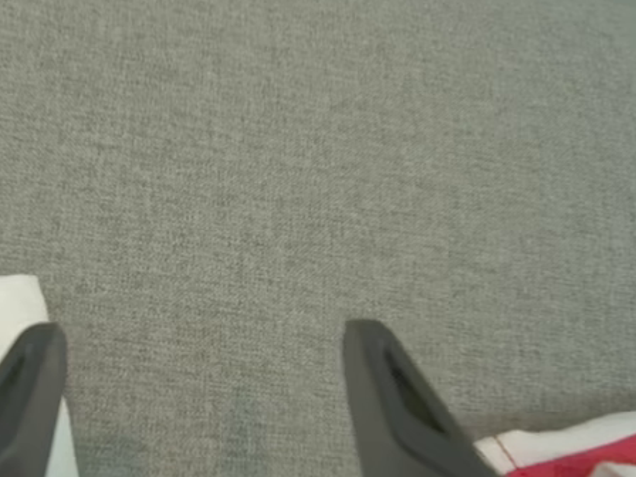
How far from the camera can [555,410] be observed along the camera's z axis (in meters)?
0.217

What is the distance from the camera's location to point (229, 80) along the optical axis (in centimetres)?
21.1

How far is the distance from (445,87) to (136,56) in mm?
103

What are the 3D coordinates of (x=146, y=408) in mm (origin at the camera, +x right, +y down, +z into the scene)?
(-42, 42, 165)

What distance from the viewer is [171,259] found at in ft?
0.595

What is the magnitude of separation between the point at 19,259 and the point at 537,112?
0.590 feet

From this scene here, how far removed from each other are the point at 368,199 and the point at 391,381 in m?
0.123

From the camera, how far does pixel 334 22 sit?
0.238 m

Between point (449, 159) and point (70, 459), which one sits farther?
point (449, 159)

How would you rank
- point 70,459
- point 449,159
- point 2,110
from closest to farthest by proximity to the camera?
point 70,459
point 2,110
point 449,159

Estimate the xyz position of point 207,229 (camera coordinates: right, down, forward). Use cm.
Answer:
(-3.0, -0.3, 18.9)

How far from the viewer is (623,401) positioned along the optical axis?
229mm

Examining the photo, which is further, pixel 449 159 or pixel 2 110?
pixel 449 159

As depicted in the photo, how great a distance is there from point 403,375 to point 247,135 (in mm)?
124

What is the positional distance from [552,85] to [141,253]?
0.163 meters

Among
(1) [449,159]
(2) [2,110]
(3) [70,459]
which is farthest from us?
(1) [449,159]

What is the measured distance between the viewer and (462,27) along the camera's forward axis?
0.260 meters

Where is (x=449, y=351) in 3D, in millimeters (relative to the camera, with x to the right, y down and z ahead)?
(36, 32, 208)

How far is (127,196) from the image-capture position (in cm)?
18.2

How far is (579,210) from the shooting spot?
0.816 feet

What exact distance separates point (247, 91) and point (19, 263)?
3.43 inches

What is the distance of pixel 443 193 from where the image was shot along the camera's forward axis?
22.8 cm
